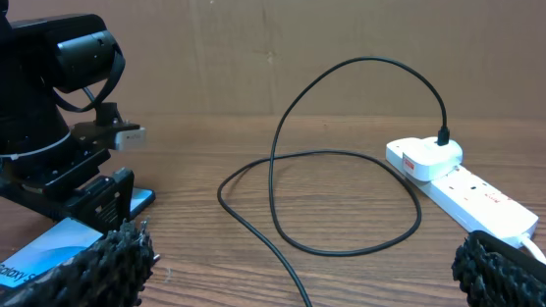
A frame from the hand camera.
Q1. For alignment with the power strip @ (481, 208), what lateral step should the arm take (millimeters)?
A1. 178 mm to the right

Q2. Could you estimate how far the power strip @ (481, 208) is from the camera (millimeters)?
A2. 334 mm

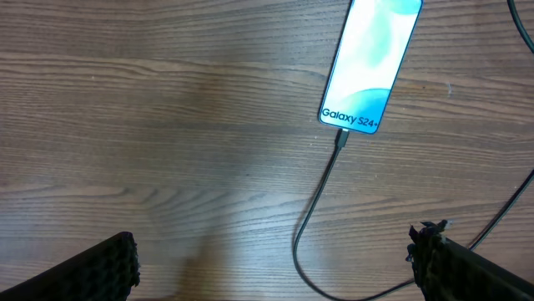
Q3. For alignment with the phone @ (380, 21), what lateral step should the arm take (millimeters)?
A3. 124 mm to the right

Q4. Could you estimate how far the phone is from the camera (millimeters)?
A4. 295 mm

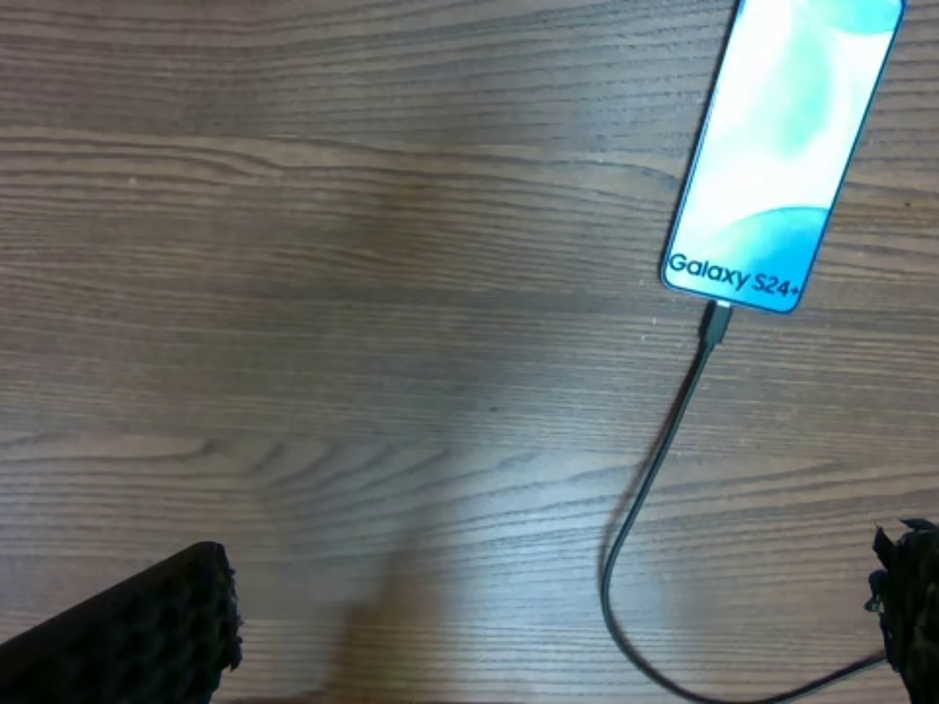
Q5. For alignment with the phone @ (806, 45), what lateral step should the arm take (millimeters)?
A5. 124 mm to the right

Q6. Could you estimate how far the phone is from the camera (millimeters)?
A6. 294 mm

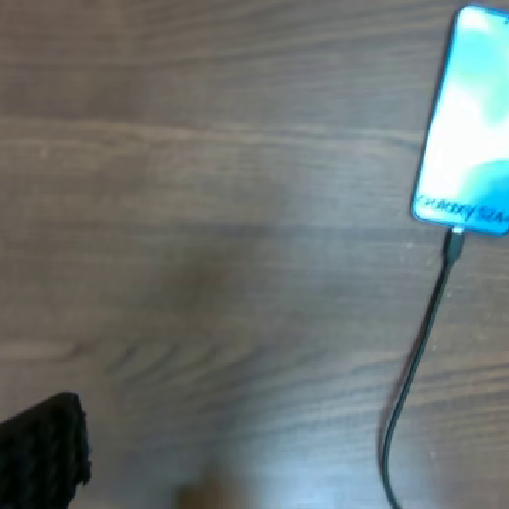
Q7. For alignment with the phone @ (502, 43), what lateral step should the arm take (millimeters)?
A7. 141 mm to the right

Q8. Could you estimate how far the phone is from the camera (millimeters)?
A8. 329 mm

